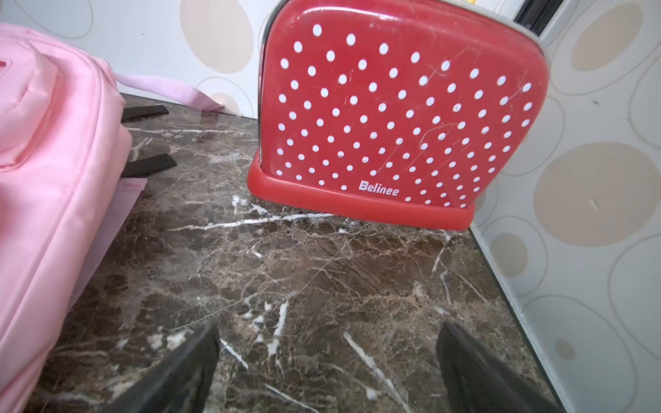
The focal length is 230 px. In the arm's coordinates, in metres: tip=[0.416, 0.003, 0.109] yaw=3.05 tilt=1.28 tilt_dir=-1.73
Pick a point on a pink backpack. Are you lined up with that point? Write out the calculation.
Pink backpack: pixel (65, 139)
Going straight down, the gripper lands at: (299, 391)
Error right in the picture ≈ -0.190 m
Error up in the picture ≈ 0.115 m
Picture right, in the arm's axes = (cos(yaw), sin(yaw)) = (cos(3.05), sin(3.05)) = (-0.996, 0.091)
Picture up, in the arm's axes = (-sin(yaw), cos(yaw)) = (-0.091, -0.996)
Move = error right * picture right + error up * picture up = -0.190 * (-0.996, 0.091) + 0.115 * (-0.091, -0.996) = (0.179, -0.132) m
New position = tip + move = (0.416, 0.003) + (0.179, -0.132) = (0.595, -0.129) m
Length of the move = sqrt(0.179^2 + (-0.132)^2) = 0.222 m
Lined up (within 0.02 m)? 0.222 >= 0.02, so no
